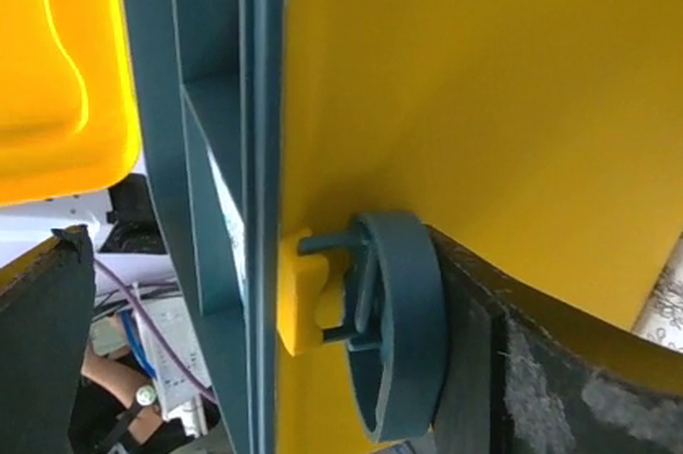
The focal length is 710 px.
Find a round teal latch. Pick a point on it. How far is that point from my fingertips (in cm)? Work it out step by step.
Where the fingertips would meet: at (248, 242), depth ≈ 14.9 cm
Round teal latch: at (394, 319), depth ≈ 11.9 cm
Forward = object depth − fingertip depth = 11.9 − 14.9 = -3.0 cm
Right of the fingertips ≈ 2.5 cm
Down from the fingertips ≈ 0.9 cm
Total distance = √(forward² + right² + down²) = √((-3.0)² + 2.5² + 0.9²) = 4.0 cm
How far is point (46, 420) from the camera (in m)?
0.116
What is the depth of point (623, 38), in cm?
14.2
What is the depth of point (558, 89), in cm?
14.4
